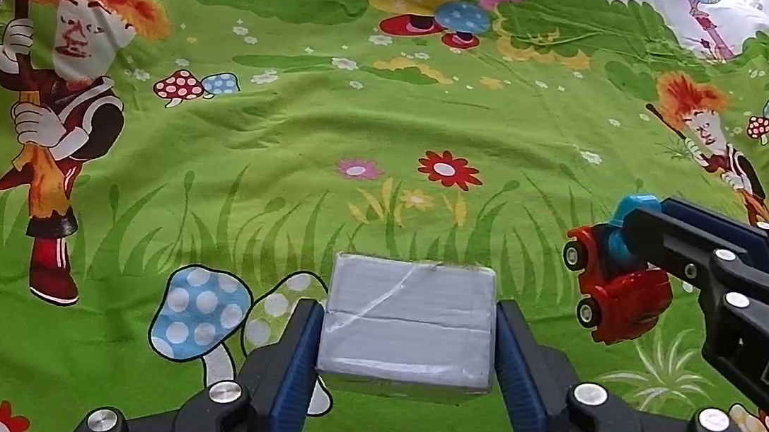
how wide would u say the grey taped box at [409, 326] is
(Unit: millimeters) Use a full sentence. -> The estimated width of the grey taped box at [409, 326] is 43 mm.
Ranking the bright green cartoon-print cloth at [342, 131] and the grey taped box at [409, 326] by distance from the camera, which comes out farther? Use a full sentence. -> Of the two, the bright green cartoon-print cloth at [342, 131] and the grey taped box at [409, 326], the farther is the bright green cartoon-print cloth.
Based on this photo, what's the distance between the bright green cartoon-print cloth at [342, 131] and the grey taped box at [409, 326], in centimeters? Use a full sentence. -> distance from the bright green cartoon-print cloth at [342, 131] to the grey taped box at [409, 326] is roughly 19.3 cm
